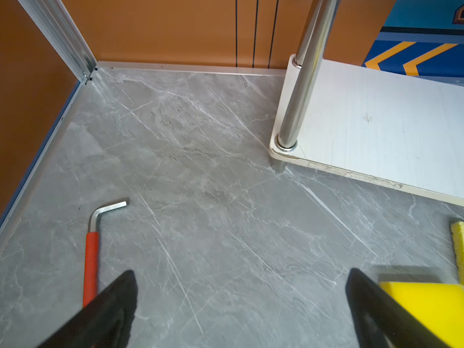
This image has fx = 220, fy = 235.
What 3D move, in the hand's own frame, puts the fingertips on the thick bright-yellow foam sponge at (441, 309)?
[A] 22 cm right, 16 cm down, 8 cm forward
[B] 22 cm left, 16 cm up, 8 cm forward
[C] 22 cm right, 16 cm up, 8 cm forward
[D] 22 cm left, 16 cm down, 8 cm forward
A

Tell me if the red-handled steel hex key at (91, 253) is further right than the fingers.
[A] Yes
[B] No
B

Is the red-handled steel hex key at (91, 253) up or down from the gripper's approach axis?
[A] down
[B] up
A

